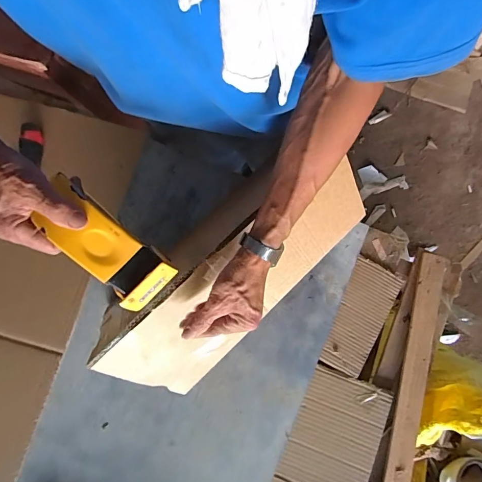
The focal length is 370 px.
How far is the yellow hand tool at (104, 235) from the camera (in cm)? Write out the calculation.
Opposite edges: (50, 180), (165, 287)
Actual size across the view ~ 17.1 cm
Size in the image = sqrt((165 - 50)**2 + (287 - 180)**2) = 157 px
Distance = focal length * actual size / size in the image = 370 * 17.1 / 157 = 40.3 cm
